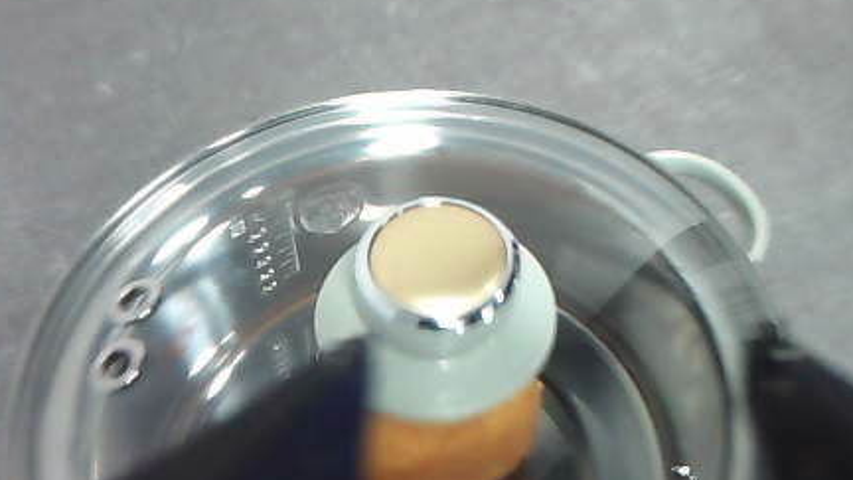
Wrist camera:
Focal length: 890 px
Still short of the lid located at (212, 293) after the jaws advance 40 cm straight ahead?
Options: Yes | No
No
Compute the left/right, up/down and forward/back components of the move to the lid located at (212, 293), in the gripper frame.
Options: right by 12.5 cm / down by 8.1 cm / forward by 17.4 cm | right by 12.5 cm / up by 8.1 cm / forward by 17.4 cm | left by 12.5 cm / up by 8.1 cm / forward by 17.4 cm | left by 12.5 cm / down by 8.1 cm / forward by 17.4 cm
left by 12.5 cm / down by 8.1 cm / forward by 17.4 cm
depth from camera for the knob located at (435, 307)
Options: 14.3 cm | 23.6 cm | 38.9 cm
23.6 cm
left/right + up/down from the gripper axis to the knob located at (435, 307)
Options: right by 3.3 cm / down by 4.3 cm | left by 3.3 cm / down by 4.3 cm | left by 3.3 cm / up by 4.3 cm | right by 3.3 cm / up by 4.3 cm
left by 3.3 cm / down by 4.3 cm
